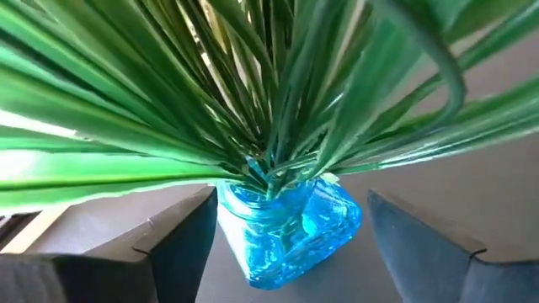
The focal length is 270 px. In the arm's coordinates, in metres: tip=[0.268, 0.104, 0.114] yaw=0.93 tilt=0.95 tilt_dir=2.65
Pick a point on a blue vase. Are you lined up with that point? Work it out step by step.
Blue vase: at (274, 252)
Spot straight below the gripper: (317, 266)
Error right in the image: about -0.019 m
Error up in the image: about -0.006 m, ignoring height (the point only appears above the landing spot because of the viewpoint)
Image right, in the arm's axes = (cos(yaw), sin(yaw)) = (cos(0.93), sin(0.93)) = (0.598, 0.802)
Image up, in the arm's axes = (-sin(yaw), cos(yaw)) = (-0.802, 0.598)
Move = error right * image right + error up * image up = -0.019 * (0.598, 0.802) + (-0.006) * (-0.802, 0.598) = (-0.007, -0.019) m
Target = tip + move = (0.268, 0.104) + (-0.007, -0.019) = (0.261, 0.085) m
Length of the move = sqrt((-0.007)^2 + (-0.019)^2) = 0.02025 m
Lined up (within 0.02 m)? 0.02025 >= 0.02, so no
